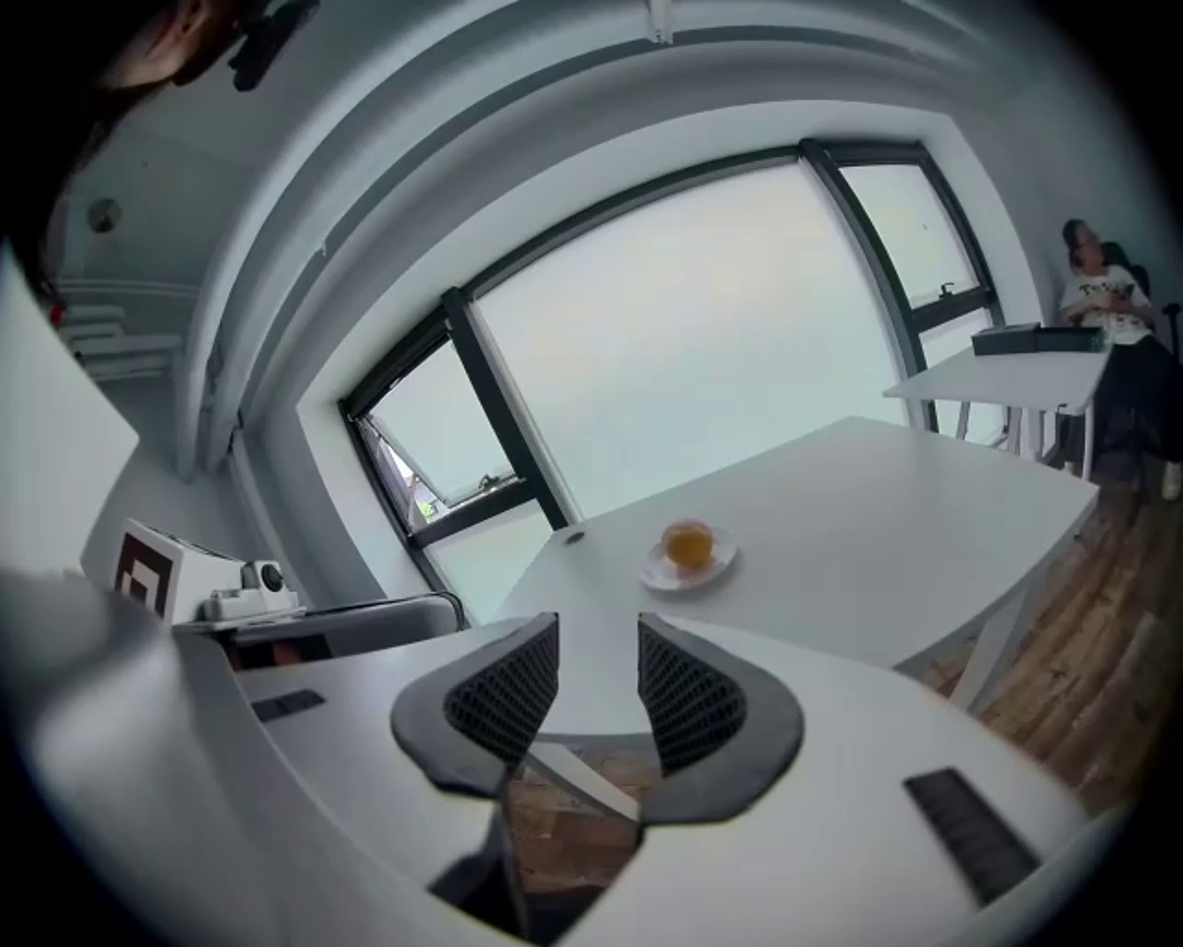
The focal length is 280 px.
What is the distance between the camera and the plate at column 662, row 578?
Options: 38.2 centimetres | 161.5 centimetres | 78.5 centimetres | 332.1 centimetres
38.2 centimetres
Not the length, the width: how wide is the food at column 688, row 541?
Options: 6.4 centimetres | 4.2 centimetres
6.4 centimetres
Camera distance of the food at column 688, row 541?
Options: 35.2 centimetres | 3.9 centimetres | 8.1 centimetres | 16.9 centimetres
35.2 centimetres
